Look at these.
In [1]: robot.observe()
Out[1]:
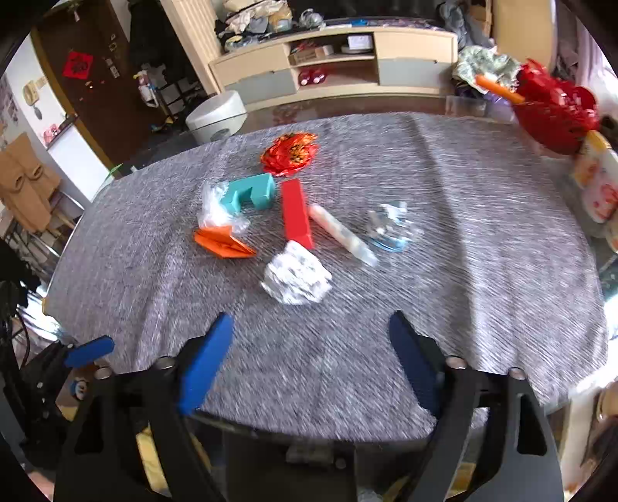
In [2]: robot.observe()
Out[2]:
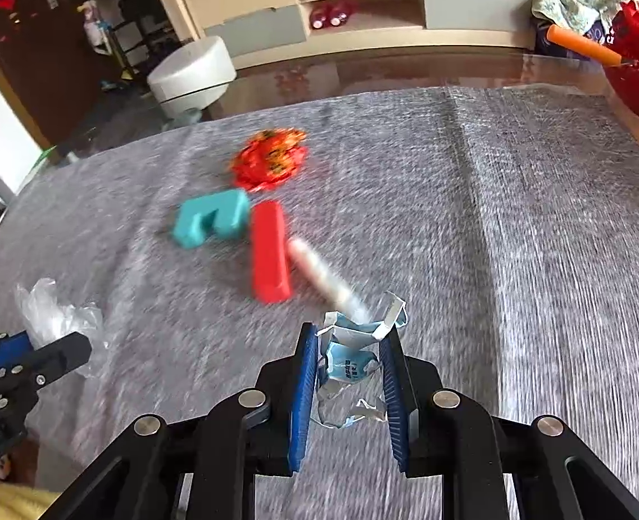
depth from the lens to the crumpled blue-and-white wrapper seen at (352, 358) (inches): 5
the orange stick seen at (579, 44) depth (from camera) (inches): 9
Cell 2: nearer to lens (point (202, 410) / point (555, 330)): point (555, 330)
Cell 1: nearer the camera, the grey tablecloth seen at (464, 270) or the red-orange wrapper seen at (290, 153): grey tablecloth
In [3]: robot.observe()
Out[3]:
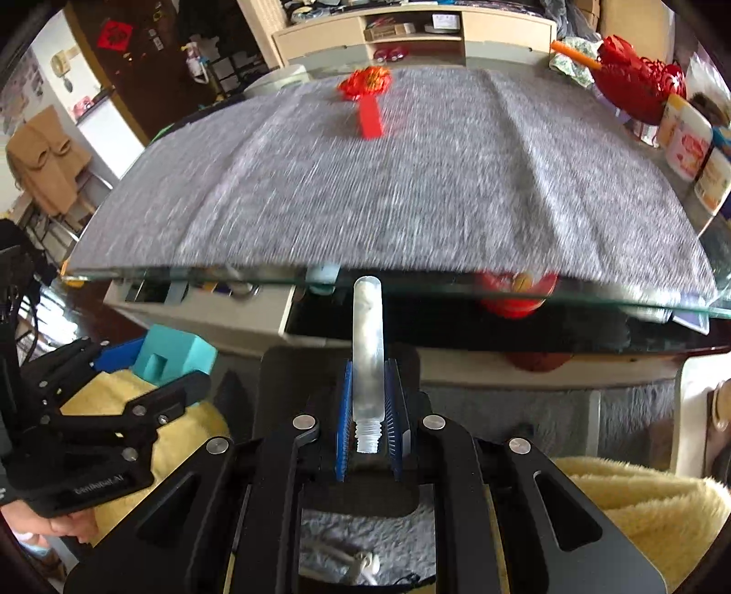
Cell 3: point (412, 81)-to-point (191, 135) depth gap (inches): 4
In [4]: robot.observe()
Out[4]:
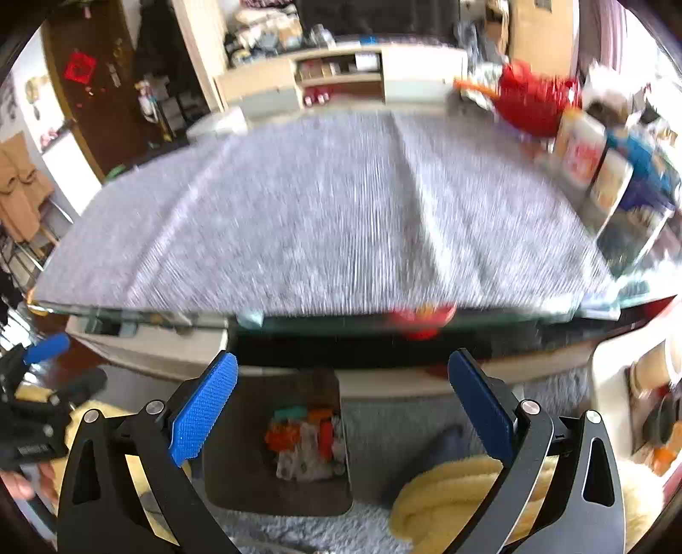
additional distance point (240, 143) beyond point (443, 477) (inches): 6
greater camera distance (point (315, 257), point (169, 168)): point (169, 168)
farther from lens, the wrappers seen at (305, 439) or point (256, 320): wrappers seen at (305, 439)
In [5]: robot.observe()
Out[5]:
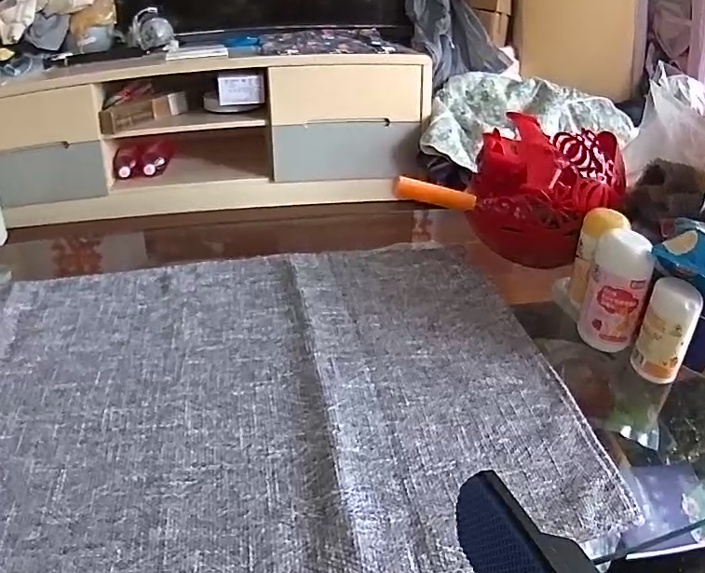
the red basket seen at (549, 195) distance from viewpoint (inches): 23
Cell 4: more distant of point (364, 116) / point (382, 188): point (364, 116)
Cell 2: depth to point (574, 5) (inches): 31
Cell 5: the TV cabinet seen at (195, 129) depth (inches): 64
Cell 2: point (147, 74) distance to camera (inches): 67
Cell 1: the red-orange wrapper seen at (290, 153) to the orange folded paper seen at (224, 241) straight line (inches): 5
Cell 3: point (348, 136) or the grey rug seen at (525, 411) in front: point (348, 136)
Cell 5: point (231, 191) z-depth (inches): 67
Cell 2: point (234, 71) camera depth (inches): 50
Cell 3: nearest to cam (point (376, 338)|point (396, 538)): point (376, 338)
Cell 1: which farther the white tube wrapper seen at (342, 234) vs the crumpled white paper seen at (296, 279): white tube wrapper
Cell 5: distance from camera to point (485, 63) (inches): 68
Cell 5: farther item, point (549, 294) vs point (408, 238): point (408, 238)
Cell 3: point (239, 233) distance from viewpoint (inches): 8
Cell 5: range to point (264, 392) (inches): 17
